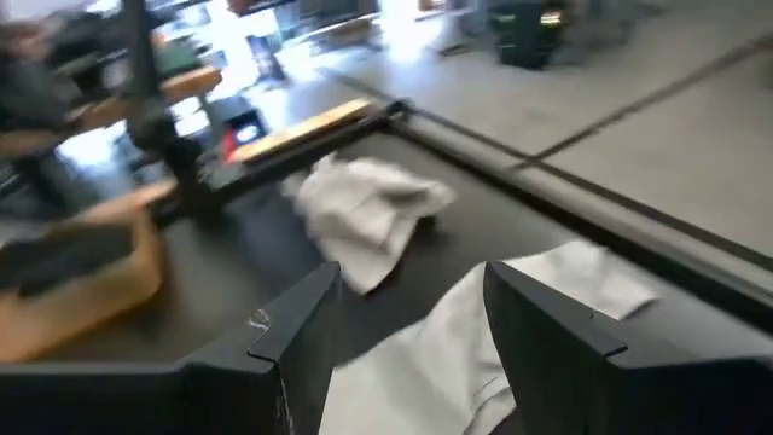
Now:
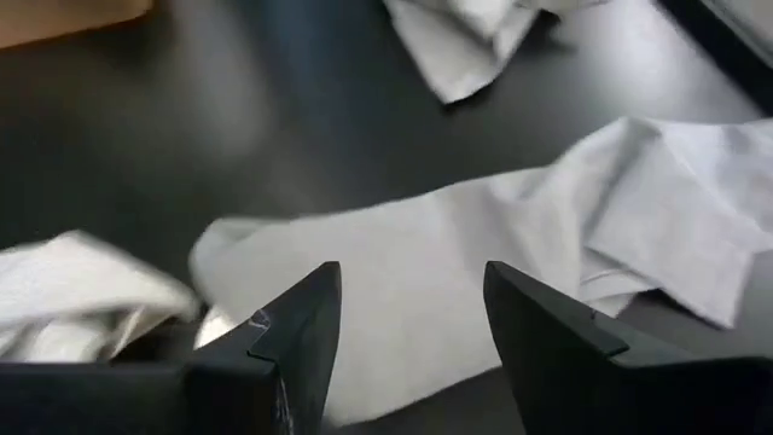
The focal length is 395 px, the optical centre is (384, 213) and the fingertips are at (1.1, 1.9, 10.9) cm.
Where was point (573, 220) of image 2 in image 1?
[457, 343]
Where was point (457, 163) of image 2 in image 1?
[377, 329]
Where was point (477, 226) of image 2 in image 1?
[394, 369]
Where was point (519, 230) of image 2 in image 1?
[419, 360]
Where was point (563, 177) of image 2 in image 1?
[440, 315]
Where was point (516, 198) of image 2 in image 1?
[414, 338]
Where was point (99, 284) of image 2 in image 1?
out of view
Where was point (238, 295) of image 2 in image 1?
out of view
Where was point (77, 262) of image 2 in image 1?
out of view
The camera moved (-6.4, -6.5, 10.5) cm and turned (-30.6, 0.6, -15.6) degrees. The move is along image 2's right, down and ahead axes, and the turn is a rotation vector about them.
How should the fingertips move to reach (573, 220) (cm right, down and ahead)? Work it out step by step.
In image 1: (457, 343)
Lens distortion: small
Corrected for the turn = (457, 343) rotated by (30.6, -0.6, 15.6) degrees = (442, 143)
Disparity in x = 442 - 573 = -131 px
Pixels from centre = 442 - 384 = 58 px
Depth = (focal length * move right - pixels from centre * move ahead) / disparity = (395 * (-6.4) - 58 * 10.5) / (-131) = (-2528 - 609) / (-131) = -3137 / (-131) = 23.9 cm
Right of the camera = (x - centre x) * depth / focal length = (573 - 384) * 23.9 / 395 = 11.4 cm
Down from the camera = (y - centre y) * depth / focal length = (220 - 213) * 23.9 / 395 = 0.4 cm
Offset = (right, down, depth) - fingertips = (11.4, 0.4, 23.9) - (1.1, 1.9, 10.9) = (10.3, -1.5, 13.0) cm
Between the fingers? no
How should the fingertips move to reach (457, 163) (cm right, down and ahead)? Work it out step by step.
In image 1: (377, 329)
Lens distortion: small
Corrected for the turn = (377, 329) rotated by (30.6, -0.6, 15.6) degrees = (371, 109)
Disparity in x = 371 - 457 = -86 px
Pixels from centre = 371 - 384 = -13 px
Depth = (focal length * move right - pixels from centre * move ahead) / disparity = (395 * (-6.4) - (-13) * 10.5) / (-86) = (-2528 - (-136.5)) / (-86) = -2391.5 / (-86) = 27.8 cm
Right of the camera = (x - centre x) * depth / focal length = (457 - 384) * 27.8 / 395 = 5.1 cm
Down from the camera = (y - centre y) * depth / focal length = (163 - 213) * 27.8 / 395 = -3.5 cm
Offset = (right, down, depth) - fingertips = (5.1, -3.5, 27.8) - (1.1, 1.9, 10.9) = (4.0, -5.4, 16.9) cm
Between the fingers? no
